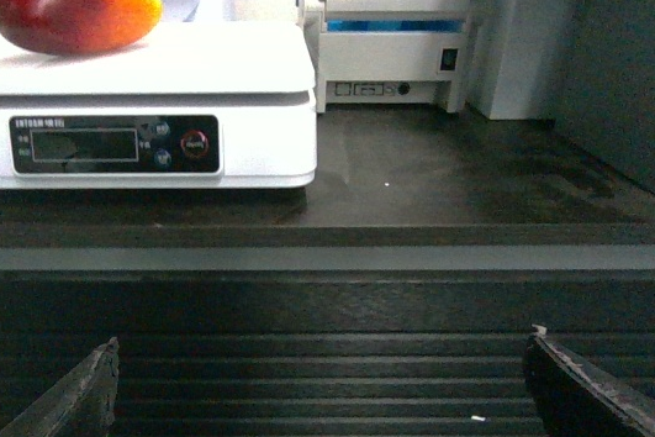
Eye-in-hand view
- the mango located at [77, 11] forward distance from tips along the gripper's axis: 292mm.
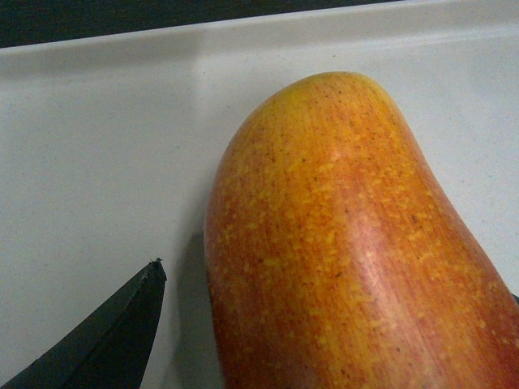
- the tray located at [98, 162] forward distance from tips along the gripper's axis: 38mm.
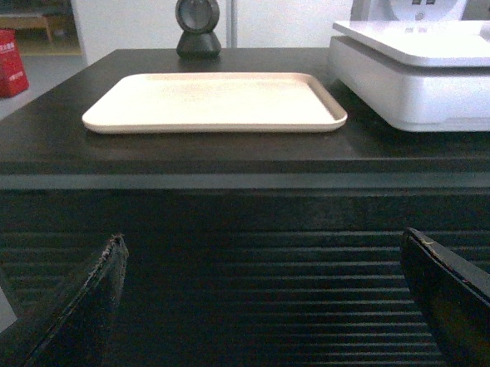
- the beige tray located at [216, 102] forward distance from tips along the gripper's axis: 375mm.
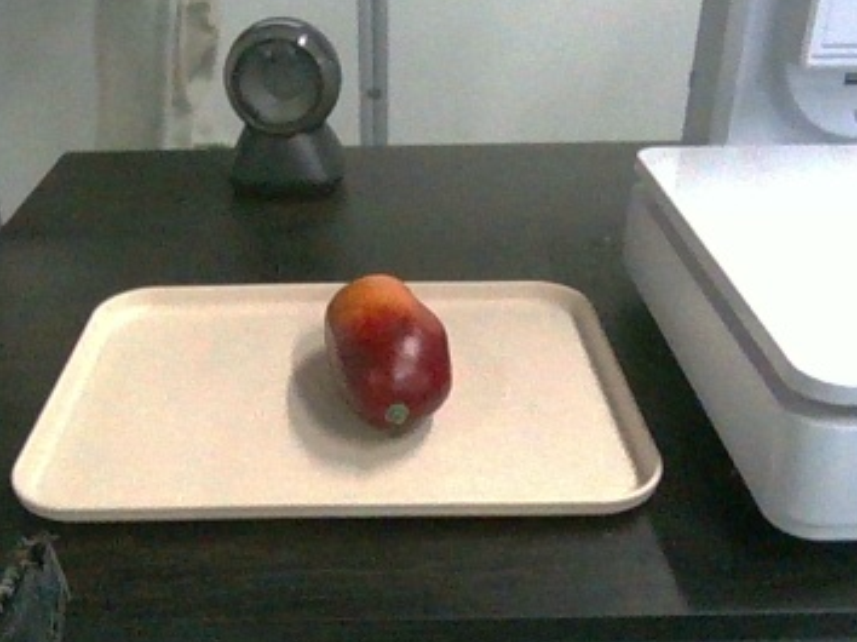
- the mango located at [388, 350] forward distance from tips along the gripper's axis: 336mm.
